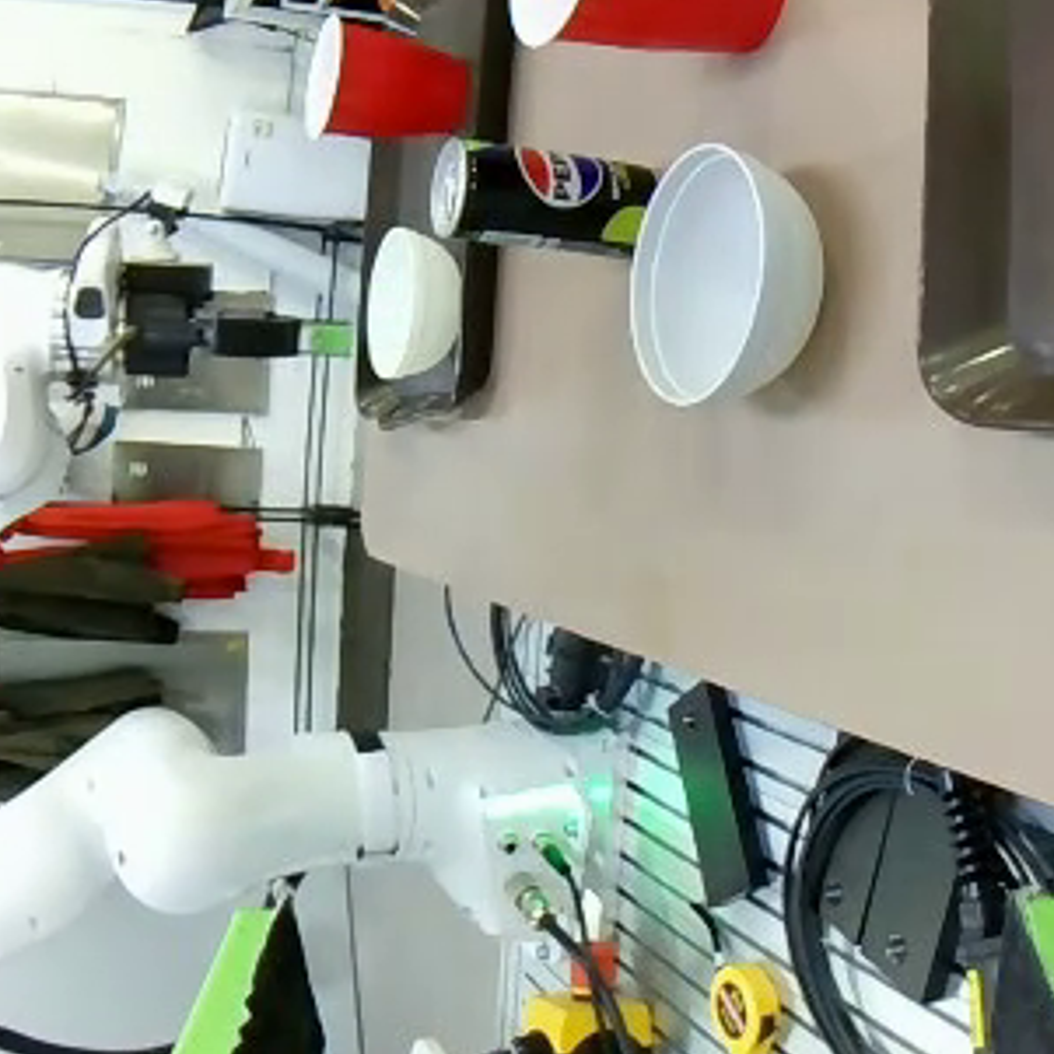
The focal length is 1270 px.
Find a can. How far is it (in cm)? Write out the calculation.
Location: (505, 194)
Edge pixels: (536, 248), (548, 150)
Span in the image = √((548 - 536)² + (248 - 150)²) = 99 px
Actual span ≈ 5.0 cm
Depth = focal length · actual span / span in the image = 1270 · 5.0 / 99 = 64.1 cm
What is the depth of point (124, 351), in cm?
87.4
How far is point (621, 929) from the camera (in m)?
0.992
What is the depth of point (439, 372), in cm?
92.4
